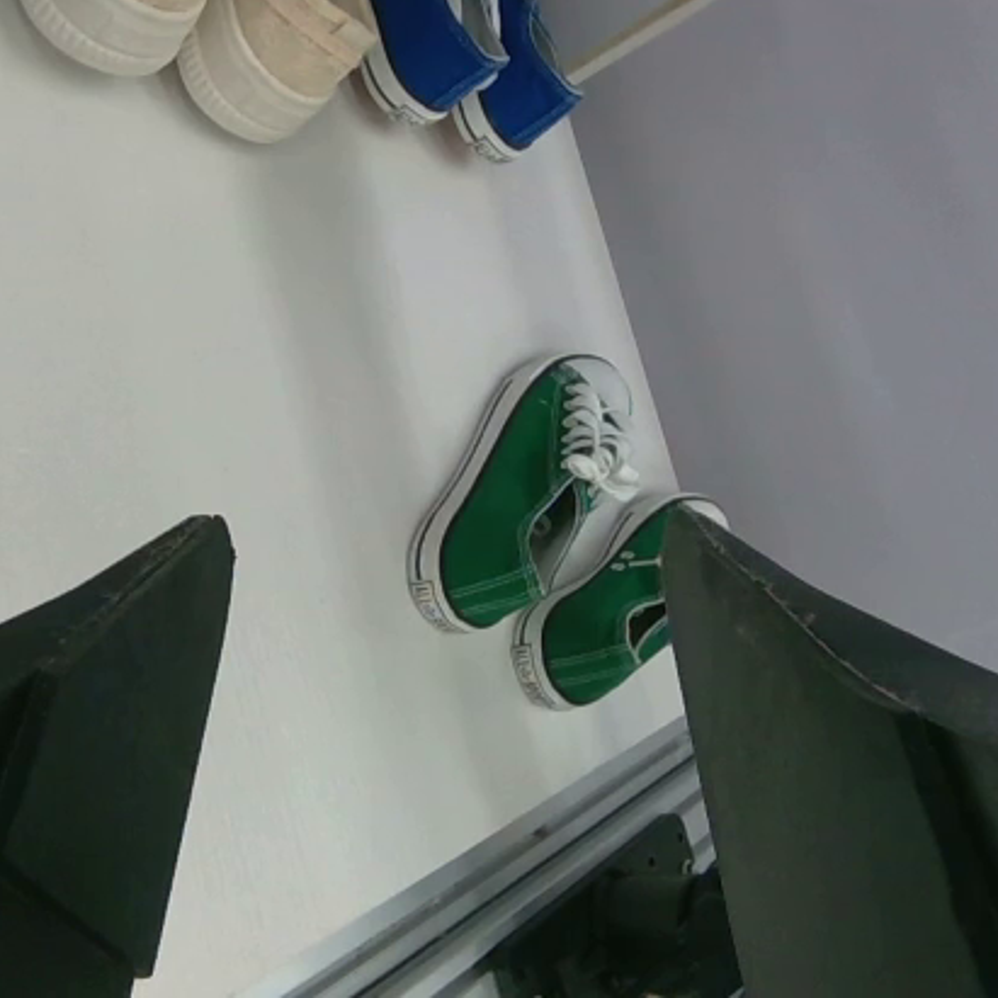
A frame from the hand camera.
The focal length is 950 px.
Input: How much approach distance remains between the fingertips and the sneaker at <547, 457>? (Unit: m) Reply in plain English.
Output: The sneaker at <547, 457> lies ahead of the gripper tips, along the gripper axis, by 0.266 m.
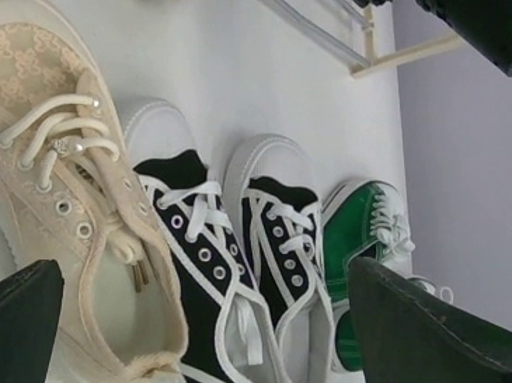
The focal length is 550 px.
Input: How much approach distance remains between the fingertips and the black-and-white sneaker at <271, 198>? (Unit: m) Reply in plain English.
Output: The black-and-white sneaker at <271, 198> lies ahead of the gripper tips, along the gripper axis, by 0.217 m.
